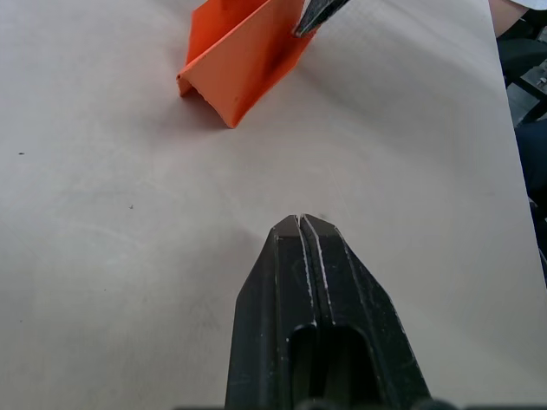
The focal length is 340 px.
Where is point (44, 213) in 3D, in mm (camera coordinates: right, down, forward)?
(-68, 3, 99)

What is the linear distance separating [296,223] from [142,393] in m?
0.06

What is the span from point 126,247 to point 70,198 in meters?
0.02

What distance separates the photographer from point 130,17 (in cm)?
15.4

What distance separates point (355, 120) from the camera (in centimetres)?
17.4

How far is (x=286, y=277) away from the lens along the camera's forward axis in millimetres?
67

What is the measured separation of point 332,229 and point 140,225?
0.06m

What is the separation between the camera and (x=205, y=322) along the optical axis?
0.10 metres

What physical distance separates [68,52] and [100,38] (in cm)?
1.6

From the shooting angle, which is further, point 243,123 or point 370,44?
point 370,44

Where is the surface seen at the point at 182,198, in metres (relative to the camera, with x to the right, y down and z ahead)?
(-0.031, -0.002, 0.116)

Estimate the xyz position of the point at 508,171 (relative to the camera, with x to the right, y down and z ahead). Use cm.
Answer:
(13.6, -2.0, 19.6)

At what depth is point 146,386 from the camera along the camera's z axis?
0.09m

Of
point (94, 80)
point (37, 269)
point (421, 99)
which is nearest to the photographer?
point (37, 269)

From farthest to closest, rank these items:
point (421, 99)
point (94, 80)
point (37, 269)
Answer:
1. point (421, 99)
2. point (94, 80)
3. point (37, 269)

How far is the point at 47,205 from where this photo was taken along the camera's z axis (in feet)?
0.33

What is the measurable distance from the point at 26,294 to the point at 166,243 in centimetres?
3.8

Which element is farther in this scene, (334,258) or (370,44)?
(370,44)

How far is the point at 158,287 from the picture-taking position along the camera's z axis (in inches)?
3.87

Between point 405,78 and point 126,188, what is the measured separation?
0.606 feet

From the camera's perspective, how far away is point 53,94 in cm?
12.1

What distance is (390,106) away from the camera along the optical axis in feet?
0.63
